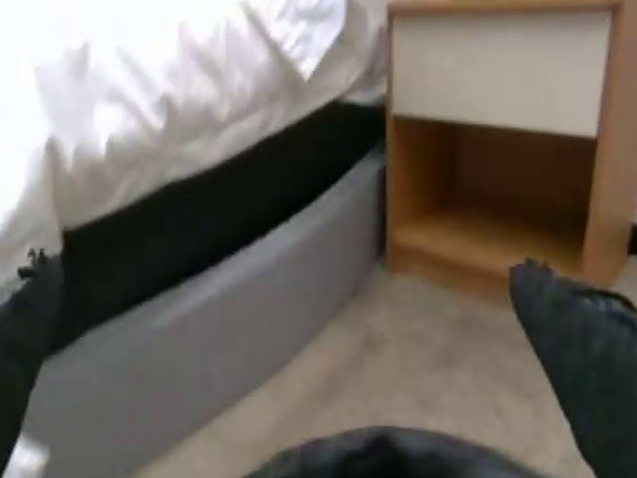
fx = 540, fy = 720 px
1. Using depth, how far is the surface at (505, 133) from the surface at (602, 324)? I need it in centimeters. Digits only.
129.1
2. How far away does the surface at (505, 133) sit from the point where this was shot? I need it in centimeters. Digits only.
132.0
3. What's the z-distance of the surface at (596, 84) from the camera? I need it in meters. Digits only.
0.930
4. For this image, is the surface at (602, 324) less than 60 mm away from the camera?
no
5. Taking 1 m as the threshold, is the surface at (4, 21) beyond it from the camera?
no
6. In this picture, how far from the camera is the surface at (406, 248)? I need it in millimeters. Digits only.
1231
